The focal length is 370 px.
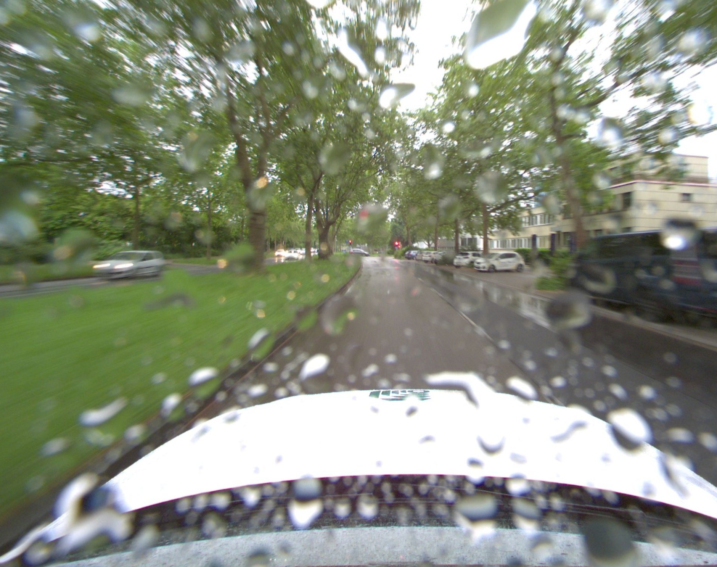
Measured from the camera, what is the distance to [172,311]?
22.2ft

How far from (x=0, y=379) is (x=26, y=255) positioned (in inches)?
1179

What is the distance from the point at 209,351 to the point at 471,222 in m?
41.2

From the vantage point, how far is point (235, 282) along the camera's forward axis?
1133 cm

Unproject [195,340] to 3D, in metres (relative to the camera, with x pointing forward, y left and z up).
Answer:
(5.38, 2.18, -0.74)

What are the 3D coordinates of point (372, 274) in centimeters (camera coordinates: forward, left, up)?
(2210, -97, 60)

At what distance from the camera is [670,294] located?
270 inches

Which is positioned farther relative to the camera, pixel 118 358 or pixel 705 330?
pixel 705 330

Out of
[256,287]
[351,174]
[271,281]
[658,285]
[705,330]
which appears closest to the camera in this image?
[705,330]

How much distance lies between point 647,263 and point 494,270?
58.3ft

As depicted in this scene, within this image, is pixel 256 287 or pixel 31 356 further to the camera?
pixel 256 287

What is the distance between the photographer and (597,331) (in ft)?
21.9

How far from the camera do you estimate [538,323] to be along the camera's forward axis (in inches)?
295

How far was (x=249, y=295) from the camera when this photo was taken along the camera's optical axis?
8707 mm

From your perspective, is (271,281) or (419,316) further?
(271,281)

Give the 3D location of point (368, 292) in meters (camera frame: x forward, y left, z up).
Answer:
(13.46, -0.44, -0.27)

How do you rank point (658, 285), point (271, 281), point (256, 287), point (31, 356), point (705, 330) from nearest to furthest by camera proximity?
point (31, 356) < point (705, 330) < point (658, 285) < point (256, 287) < point (271, 281)

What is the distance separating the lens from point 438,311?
9.12m

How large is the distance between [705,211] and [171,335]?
125 feet

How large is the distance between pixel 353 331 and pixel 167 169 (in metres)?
19.2

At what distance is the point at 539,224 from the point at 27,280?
4481 centimetres

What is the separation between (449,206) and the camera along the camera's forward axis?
3743 centimetres

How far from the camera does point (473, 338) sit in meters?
6.48
